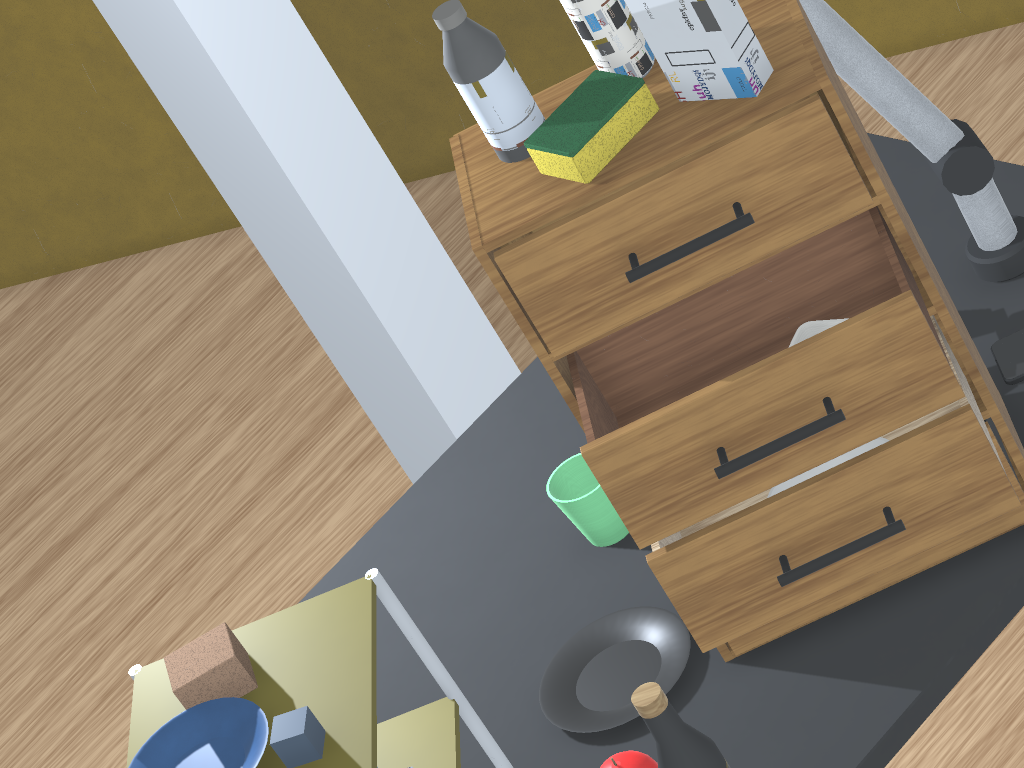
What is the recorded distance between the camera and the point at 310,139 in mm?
4889

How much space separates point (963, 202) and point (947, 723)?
116.6 centimetres

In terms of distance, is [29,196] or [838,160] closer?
[838,160]

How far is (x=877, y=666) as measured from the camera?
3257 mm

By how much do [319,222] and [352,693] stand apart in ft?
6.558

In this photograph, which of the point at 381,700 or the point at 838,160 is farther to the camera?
the point at 381,700

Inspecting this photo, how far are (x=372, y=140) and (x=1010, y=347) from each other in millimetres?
1658

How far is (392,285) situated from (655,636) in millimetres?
1692

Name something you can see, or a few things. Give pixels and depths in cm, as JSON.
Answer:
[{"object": "cup", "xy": [585, 502], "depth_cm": 354.7}, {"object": "sponge", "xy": [591, 126], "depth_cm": 303.5}]

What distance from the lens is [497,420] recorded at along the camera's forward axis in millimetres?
3874

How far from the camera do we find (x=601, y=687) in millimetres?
3421

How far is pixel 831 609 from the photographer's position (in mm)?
3329

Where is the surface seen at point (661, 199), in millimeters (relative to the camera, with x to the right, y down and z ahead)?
(138, -171, 3029)

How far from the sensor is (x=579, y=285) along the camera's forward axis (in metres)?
3.071

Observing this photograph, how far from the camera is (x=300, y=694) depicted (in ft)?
9.986

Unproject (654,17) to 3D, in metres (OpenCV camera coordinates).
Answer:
(0.131, -0.337, 3.003)

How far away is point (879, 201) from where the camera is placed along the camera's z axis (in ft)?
10.083

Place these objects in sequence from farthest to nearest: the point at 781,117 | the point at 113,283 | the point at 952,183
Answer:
the point at 113,283
the point at 952,183
the point at 781,117
